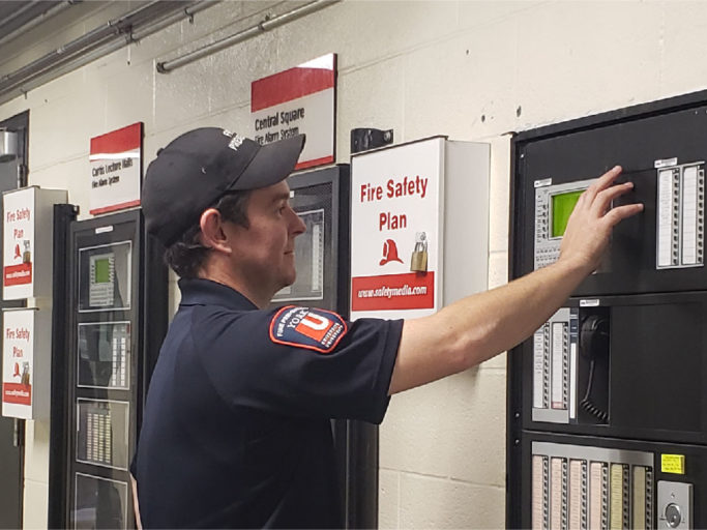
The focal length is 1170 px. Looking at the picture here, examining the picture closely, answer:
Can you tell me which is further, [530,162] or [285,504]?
[530,162]

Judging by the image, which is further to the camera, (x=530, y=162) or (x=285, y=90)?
(x=285, y=90)

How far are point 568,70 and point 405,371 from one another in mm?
818

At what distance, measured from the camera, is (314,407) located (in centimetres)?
181

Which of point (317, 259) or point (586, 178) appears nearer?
point (586, 178)

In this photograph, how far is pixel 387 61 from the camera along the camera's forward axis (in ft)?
9.20

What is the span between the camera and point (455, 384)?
256 cm

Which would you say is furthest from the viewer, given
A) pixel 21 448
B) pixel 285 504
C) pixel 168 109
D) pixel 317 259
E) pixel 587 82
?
pixel 21 448

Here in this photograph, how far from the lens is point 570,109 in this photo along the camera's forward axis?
7.51 ft

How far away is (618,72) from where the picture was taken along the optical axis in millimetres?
2199

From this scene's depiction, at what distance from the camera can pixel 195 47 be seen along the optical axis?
3643mm

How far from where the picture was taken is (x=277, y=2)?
10.7 ft

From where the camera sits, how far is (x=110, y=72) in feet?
13.5

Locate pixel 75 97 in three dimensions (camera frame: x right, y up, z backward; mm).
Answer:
(-1040, 625, -4381)

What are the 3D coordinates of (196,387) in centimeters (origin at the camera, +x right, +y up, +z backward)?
(-25, -20, -189)

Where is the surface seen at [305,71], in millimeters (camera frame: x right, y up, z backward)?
(-127, 513, -3111)

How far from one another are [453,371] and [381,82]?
118 centimetres

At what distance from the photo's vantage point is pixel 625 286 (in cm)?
210

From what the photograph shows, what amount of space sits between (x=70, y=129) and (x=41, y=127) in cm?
29

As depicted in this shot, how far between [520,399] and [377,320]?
0.59 meters

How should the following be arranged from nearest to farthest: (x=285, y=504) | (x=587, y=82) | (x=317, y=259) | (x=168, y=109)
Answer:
(x=285, y=504), (x=587, y=82), (x=317, y=259), (x=168, y=109)

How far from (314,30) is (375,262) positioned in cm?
76

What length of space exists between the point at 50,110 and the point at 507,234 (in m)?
2.69
